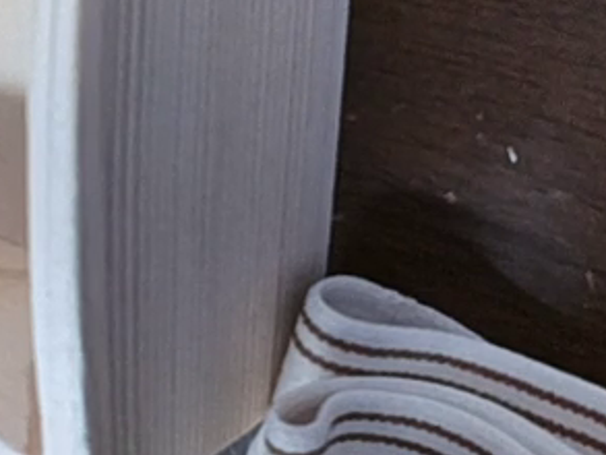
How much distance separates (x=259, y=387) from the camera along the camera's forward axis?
0.094m

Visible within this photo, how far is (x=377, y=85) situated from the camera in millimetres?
95

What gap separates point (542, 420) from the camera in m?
0.082

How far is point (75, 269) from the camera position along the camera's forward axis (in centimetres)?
6.1

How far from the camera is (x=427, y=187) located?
0.095 metres

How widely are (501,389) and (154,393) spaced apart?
0.137 feet

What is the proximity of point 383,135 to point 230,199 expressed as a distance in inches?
1.08

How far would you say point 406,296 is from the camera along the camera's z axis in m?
0.099

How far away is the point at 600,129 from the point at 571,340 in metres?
0.028

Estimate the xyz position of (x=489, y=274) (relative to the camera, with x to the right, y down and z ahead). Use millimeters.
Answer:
(25, 6, 93)

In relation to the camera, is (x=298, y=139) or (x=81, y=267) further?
(x=298, y=139)

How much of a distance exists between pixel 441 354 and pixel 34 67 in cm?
5.6

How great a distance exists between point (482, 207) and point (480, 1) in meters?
0.027

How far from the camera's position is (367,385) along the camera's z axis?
8.4cm

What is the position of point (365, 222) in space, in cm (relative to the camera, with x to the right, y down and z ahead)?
(0.9, -0.1, 10.0)

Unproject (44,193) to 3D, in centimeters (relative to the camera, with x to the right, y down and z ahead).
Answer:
(-2.3, -0.3, 6.0)

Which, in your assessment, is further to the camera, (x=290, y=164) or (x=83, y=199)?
(x=290, y=164)

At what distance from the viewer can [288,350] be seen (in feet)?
0.307

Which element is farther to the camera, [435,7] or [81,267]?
[435,7]

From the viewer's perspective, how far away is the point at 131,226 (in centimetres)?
6.6

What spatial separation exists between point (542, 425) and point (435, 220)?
0.102 ft
